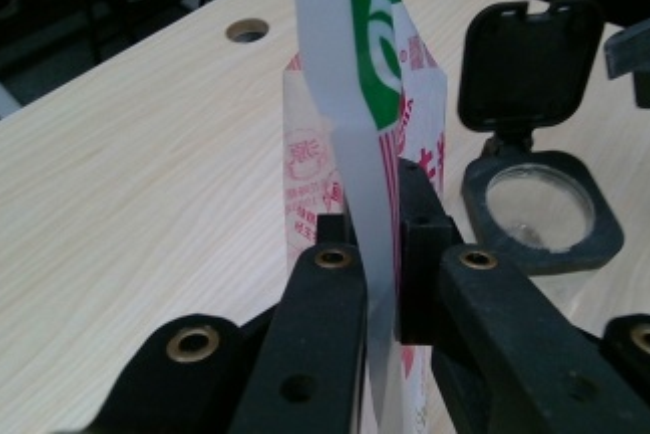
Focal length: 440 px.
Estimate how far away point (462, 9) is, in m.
0.503
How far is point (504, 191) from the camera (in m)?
0.252
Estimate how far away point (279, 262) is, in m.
0.313
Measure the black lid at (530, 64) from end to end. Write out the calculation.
Real span ≈ 7.1 cm
Opposite edges: (522, 135), (536, 15)
Span in the image = √((536 - 522)² + (135 - 15)²) = 121 px
